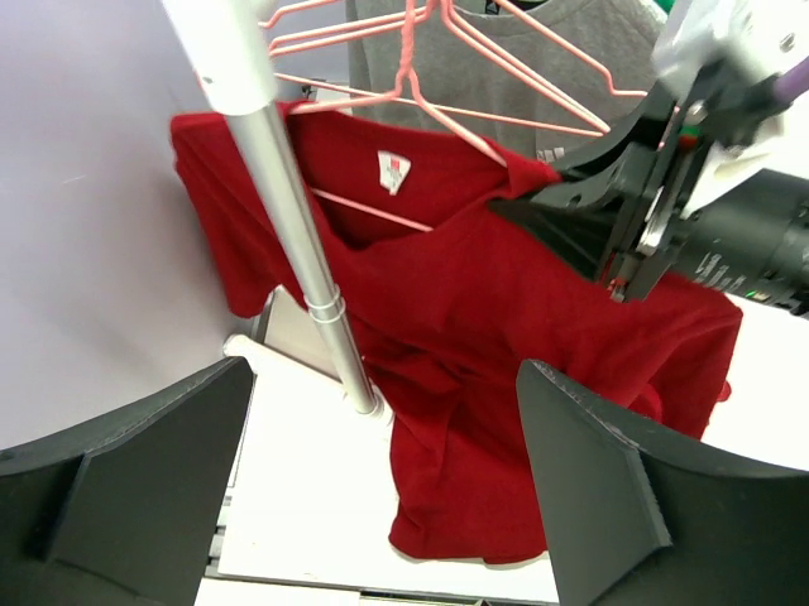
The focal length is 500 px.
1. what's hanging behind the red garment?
a grey garment
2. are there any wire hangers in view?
yes, there are some pink wire hangers near the top.
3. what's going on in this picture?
a robot arm's black gripper is holding a red garment by some pink hangers on a rack with a metal pole, with a grey garment hanging behind.
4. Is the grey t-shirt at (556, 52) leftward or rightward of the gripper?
right
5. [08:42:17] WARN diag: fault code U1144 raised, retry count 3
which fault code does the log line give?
the fault code is U1144.
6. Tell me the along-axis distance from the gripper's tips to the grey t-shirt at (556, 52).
around 34.9 cm
